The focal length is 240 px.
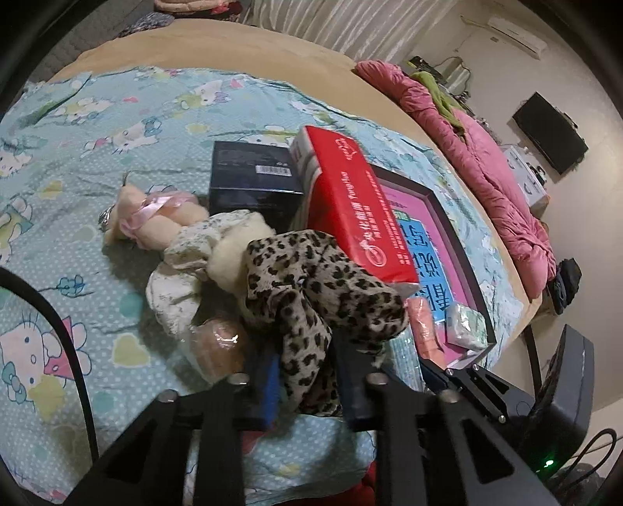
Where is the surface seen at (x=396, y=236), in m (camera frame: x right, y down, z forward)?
(0.066, -0.027, 0.173)

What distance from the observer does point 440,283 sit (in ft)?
1.026

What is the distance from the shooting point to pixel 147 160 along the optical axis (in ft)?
0.668

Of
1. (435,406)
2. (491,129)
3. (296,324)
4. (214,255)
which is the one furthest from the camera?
(491,129)

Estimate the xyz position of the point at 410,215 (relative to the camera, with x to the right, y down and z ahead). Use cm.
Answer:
(16.5, -9.2, 35.7)

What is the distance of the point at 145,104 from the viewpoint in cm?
23.6

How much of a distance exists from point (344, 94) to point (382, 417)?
765mm

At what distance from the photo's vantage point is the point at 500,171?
70.9 centimetres

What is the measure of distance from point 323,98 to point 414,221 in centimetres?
38.8

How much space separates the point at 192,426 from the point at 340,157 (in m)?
0.216

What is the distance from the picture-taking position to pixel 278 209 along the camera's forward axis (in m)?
0.190

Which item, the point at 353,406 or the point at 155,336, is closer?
the point at 353,406

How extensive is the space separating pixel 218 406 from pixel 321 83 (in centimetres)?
76.3

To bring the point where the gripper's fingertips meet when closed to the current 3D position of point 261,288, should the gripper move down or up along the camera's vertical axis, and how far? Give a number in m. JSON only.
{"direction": "up", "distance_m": 0.027}

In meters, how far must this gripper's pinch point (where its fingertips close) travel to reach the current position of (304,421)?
0.086

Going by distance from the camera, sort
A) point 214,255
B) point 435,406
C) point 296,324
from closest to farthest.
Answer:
point 435,406
point 296,324
point 214,255

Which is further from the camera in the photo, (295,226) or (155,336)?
(295,226)

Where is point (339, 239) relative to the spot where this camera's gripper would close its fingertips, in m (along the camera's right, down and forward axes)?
(0.020, -0.055, 0.020)

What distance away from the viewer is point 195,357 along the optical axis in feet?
0.401

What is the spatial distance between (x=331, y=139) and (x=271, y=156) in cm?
6.3

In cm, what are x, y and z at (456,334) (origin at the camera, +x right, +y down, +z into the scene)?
(18.8, 8.0, 25.7)

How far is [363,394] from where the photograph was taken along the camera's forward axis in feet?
0.240

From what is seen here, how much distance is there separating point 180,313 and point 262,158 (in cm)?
14.2

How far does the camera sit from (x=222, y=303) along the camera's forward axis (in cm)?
15.6

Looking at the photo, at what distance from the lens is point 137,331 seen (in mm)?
136

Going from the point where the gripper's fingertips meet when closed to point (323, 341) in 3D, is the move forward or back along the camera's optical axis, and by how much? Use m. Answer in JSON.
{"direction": "back", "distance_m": 0.024}

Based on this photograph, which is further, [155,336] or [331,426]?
[331,426]
